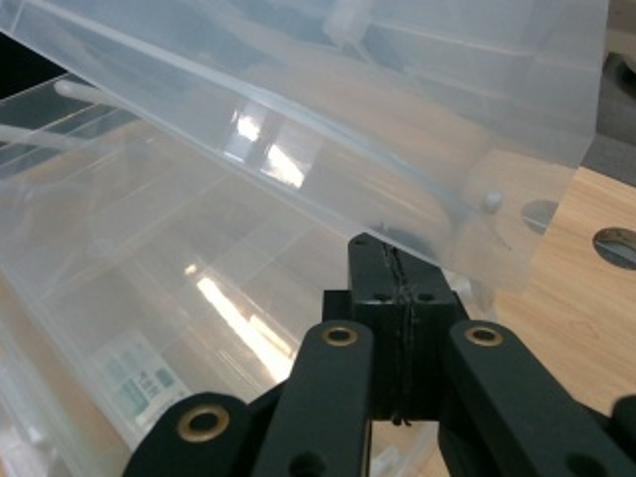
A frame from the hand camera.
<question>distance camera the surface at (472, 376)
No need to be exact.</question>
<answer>approx. 6 centimeters</answer>
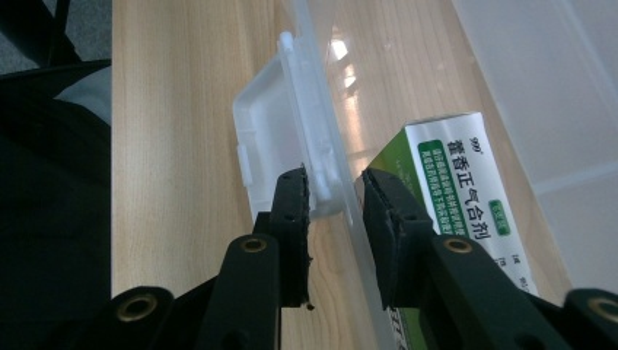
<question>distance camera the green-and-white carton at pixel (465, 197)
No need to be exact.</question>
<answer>approx. 10 centimeters</answer>
